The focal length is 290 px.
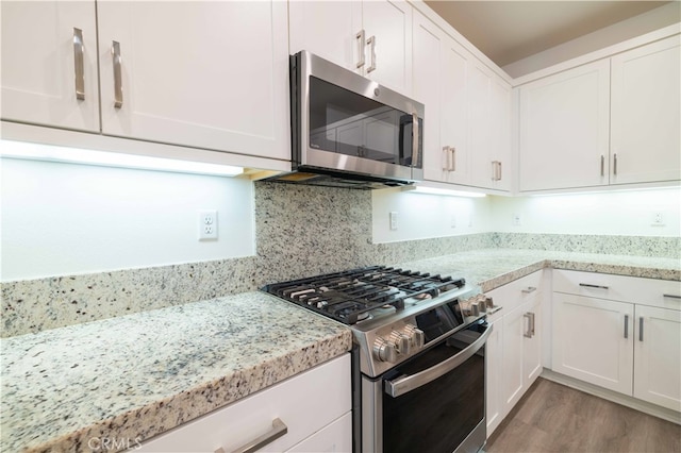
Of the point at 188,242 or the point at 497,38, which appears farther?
the point at 497,38

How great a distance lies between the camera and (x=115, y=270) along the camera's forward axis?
911 millimetres

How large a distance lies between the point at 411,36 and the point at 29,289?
1728 millimetres

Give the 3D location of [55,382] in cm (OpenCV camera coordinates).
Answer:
(-53, 29, 55)

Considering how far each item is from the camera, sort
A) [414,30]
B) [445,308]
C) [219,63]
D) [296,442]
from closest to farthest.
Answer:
[296,442] < [219,63] < [445,308] < [414,30]

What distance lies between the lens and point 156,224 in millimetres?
994

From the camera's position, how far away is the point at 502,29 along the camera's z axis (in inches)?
88.0

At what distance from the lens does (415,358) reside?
899 mm

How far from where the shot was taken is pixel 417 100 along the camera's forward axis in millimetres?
1474

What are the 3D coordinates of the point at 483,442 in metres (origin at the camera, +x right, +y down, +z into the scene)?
(0.63, 0.95, 1.29)

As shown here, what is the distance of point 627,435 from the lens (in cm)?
159

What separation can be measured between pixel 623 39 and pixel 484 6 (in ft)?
3.78

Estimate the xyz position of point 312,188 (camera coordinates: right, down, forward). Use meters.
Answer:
(-0.13, -0.18, 1.38)

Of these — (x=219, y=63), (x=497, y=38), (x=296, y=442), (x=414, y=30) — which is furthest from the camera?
(x=497, y=38)

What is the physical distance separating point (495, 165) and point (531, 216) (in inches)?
30.6

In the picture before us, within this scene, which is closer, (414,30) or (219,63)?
(219,63)

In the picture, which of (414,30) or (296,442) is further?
(414,30)

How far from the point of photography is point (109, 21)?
26.3 inches

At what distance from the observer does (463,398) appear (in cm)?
112

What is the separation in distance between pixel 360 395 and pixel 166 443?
1.51 feet

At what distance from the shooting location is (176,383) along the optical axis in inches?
21.4

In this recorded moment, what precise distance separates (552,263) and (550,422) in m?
0.96

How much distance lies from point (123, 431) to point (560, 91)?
2947 mm
